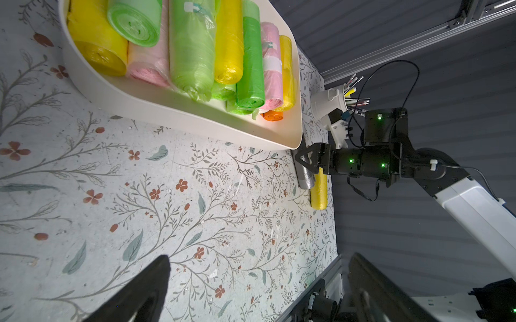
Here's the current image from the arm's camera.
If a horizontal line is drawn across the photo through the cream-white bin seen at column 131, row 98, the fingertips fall below it.
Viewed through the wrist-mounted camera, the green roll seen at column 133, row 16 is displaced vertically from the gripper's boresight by 4.8 inches up.
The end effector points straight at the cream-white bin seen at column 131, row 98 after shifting 4.0 inches to the left and 2.5 inches up.
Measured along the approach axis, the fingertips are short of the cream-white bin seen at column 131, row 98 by 3.5 inches.
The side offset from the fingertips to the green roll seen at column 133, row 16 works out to 4.3 inches to the left.
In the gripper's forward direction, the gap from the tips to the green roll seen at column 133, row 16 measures 5.2 inches.
